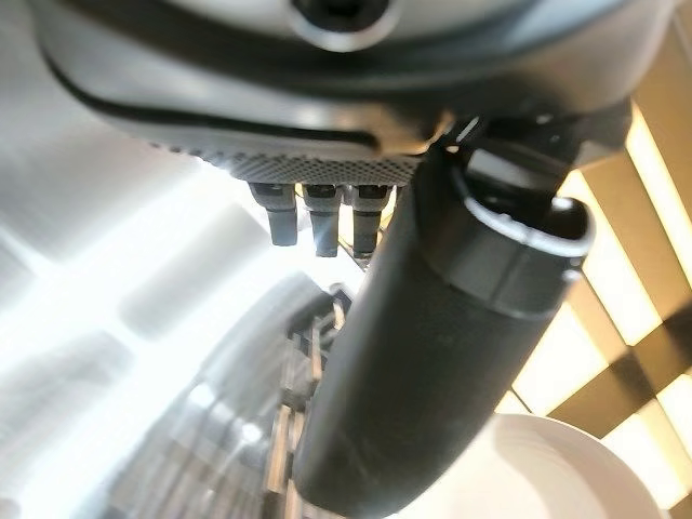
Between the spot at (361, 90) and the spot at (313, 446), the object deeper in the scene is the spot at (313, 446).
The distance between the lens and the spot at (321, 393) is 9.0 centimetres.
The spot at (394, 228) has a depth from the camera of 6.5 centimetres.
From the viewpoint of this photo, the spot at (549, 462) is 28.5 centimetres away.
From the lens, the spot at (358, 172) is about 7.7 centimetres away.
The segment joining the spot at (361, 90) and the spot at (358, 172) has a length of 3.2 centimetres.
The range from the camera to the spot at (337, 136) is 5.6 centimetres.
